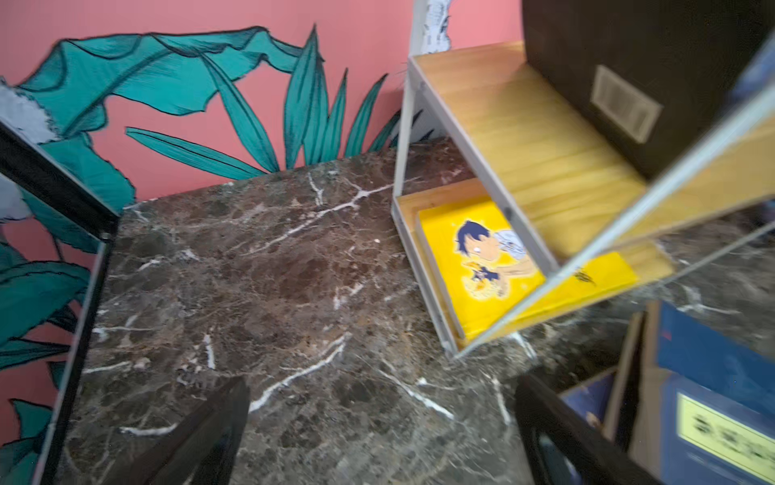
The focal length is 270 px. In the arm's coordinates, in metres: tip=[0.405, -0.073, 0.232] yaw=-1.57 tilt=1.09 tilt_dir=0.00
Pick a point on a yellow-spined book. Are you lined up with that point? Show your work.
Yellow-spined book: at (485, 270)
Spot straight below the gripper: (379, 425)
Offset right in the image ≈ 0.117 m
Offset up in the image ≈ 0.131 m
Image right, in the arm's axes = (cos(yaw), sin(yaw)) = (cos(-1.57), sin(-1.57)) = (0.001, -1.000)
Image up, in the arm's axes = (-sin(yaw), cos(yaw)) = (1.000, 0.001)
Move = offset right × image right + offset up × image up = 0.117 × (0.001, -1.000) + 0.131 × (1.000, 0.001) = (0.131, -0.117) m
New position = tip + move = (0.405, -0.073) + (0.131, -0.117) = (0.536, -0.190) m
Distance to move = √(0.131² + (-0.117)²) = 0.176 m
Lined up (within 0.02 m)? 0.176 ≥ 0.02, so no
